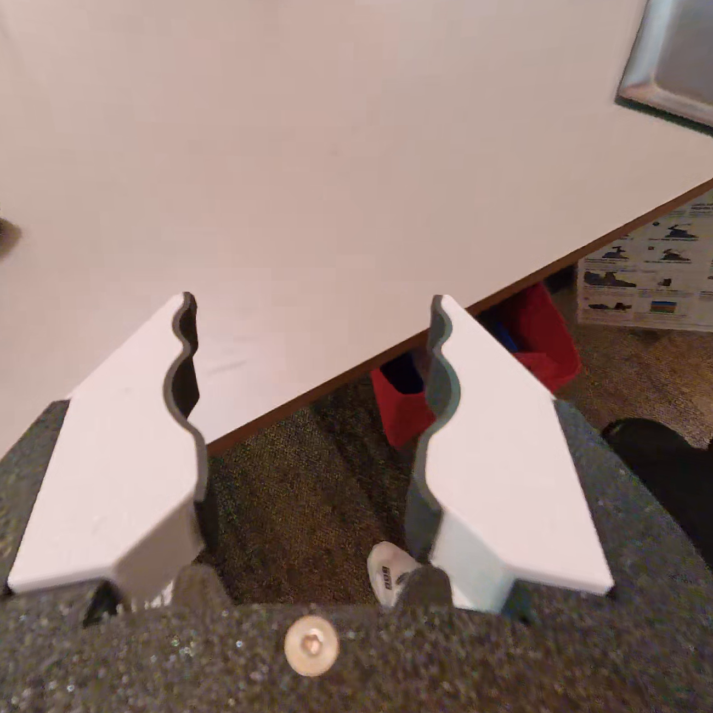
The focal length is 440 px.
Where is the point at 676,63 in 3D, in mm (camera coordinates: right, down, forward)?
(262, -246, 390)

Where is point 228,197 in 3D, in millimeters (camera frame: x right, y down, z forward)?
(-93, -114, 301)

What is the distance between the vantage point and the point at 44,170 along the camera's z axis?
288 millimetres

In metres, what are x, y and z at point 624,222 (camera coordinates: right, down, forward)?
(0.190, -0.099, 0.339)

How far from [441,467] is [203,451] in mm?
42

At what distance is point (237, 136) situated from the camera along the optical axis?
0.32 metres

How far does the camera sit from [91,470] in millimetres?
72

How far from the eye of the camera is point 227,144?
31.8 centimetres

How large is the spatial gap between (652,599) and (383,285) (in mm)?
244

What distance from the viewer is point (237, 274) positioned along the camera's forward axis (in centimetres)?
28.1

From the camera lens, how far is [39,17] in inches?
13.38

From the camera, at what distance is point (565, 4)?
43.2cm

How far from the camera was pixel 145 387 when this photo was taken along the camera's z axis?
90 mm

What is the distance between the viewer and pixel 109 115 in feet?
1.02
